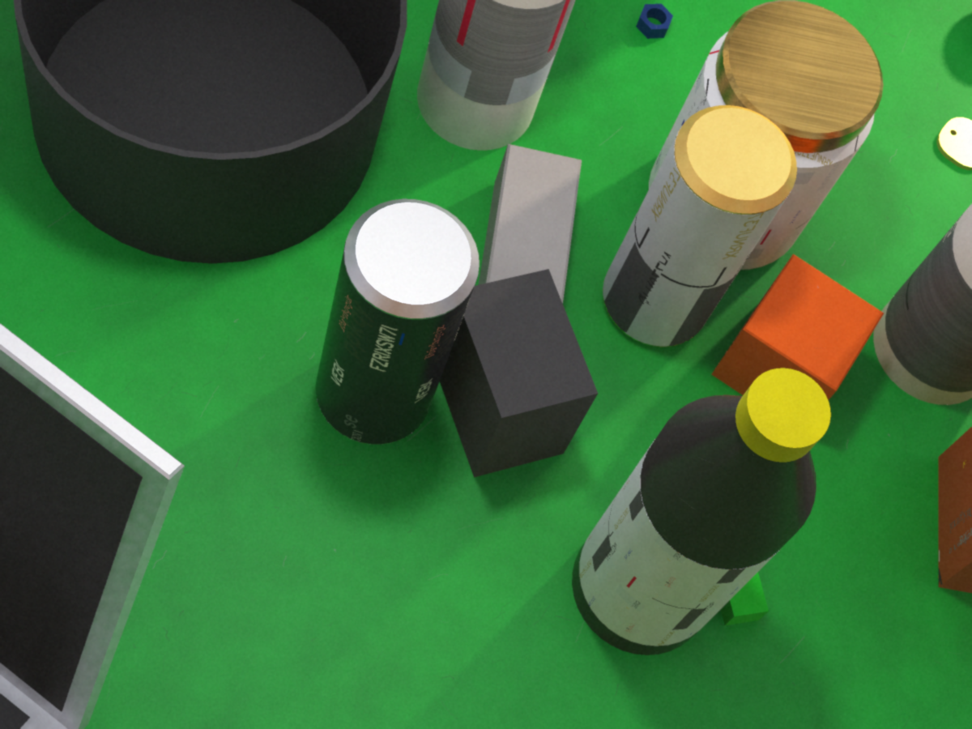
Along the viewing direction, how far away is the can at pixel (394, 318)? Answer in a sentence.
From the viewpoint of this photo, the can at pixel (394, 318) is 65.4 cm away.
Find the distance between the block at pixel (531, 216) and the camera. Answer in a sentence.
The estimated depth of the block at pixel (531, 216) from the camera is 79.2 cm.
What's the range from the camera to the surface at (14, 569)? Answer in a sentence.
In camera coordinates, the surface at (14, 569) has a depth of 63.0 cm.
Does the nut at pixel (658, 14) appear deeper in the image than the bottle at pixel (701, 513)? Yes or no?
Yes.
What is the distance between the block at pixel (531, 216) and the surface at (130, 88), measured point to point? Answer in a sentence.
The block at pixel (531, 216) and the surface at (130, 88) are 20.5 cm apart.
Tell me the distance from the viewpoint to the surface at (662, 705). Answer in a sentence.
From the lens, the surface at (662, 705) is about 74.0 cm away.
